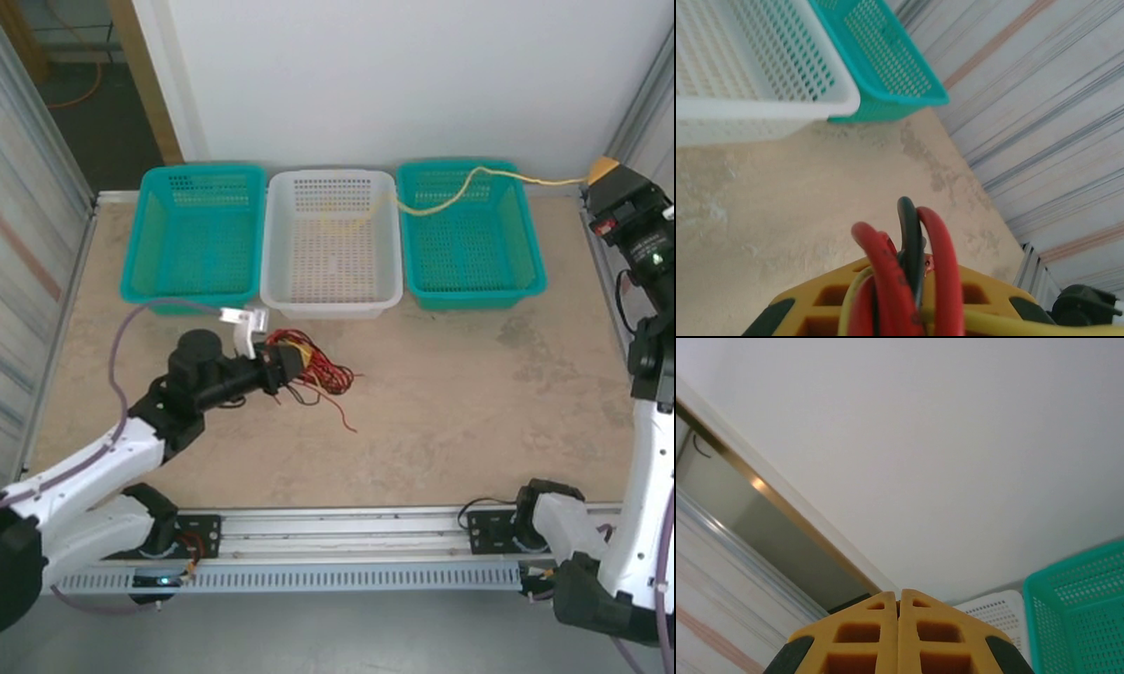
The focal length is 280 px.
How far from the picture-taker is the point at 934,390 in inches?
22.11

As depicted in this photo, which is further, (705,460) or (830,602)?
(830,602)

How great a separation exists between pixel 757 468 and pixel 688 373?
0.295 meters

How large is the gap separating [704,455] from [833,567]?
1831mm

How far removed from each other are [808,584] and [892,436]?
338.8cm

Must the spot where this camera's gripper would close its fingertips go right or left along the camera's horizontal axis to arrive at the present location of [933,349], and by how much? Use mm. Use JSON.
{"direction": "right", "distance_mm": 66}

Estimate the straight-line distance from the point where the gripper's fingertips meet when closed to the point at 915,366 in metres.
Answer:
0.550

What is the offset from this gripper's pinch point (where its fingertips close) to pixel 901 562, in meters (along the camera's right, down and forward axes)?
(0.010, 0.152, 0.781)

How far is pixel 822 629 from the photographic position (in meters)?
0.067

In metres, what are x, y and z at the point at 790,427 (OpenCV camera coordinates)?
(-0.284, -0.201, 0.724)

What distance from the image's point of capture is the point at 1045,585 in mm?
608

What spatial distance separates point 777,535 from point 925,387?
10.251ft

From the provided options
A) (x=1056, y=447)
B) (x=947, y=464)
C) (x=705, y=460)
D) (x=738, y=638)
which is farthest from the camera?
(x=705, y=460)

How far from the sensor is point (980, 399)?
543 millimetres

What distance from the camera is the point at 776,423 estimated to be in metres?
0.731

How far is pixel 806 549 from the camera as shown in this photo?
3.273 metres

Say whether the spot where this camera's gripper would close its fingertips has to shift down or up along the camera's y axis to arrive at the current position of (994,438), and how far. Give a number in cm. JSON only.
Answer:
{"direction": "up", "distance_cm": 17.1}

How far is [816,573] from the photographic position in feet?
11.329

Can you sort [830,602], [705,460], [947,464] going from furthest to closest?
[830,602] > [705,460] > [947,464]

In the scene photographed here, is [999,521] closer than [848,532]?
Yes

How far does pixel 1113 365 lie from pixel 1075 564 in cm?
37.3

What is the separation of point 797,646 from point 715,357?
85.4 cm

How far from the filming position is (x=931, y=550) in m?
0.802

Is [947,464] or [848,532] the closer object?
[947,464]

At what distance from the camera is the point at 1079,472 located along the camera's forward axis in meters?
0.559

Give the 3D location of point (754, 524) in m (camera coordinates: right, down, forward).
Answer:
(-1.693, 0.237, 3.219)

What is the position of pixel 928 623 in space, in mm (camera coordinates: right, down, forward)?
(8, 31, 72)
